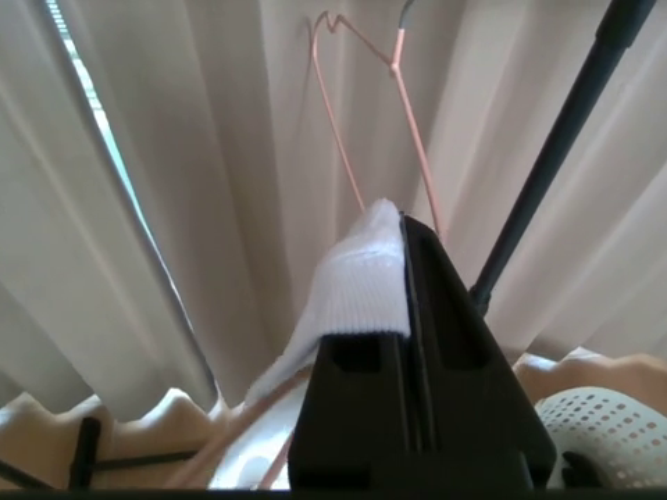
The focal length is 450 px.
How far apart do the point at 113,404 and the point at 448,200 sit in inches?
36.31

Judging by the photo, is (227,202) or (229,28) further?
(227,202)

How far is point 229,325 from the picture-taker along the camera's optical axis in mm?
907

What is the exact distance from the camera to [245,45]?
463 millimetres

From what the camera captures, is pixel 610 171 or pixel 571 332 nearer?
pixel 610 171

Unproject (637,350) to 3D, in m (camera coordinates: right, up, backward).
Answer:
(0.876, -0.291, -1.240)

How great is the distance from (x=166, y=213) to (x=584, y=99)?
50.8cm

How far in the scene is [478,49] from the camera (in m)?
0.47

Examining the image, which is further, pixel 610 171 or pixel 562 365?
pixel 562 365

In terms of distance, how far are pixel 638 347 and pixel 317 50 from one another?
1260mm

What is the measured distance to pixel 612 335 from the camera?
1.14 metres

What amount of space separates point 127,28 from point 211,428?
3.388 feet

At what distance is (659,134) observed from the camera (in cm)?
57.8

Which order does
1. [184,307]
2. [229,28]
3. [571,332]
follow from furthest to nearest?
[571,332] > [184,307] > [229,28]

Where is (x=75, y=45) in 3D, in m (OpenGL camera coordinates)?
(-0.248, 0.198, -0.441)

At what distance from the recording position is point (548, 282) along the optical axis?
0.88 meters

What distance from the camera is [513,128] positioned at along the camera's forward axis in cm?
55.9

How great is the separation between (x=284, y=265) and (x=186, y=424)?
714 millimetres

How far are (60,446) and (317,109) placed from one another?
1133 mm

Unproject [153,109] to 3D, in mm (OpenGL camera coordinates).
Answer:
(-197, 155, -500)

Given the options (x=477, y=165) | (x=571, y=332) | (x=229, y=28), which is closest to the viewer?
(x=229, y=28)

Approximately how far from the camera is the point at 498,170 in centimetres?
61.9

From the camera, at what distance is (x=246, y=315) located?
0.92m
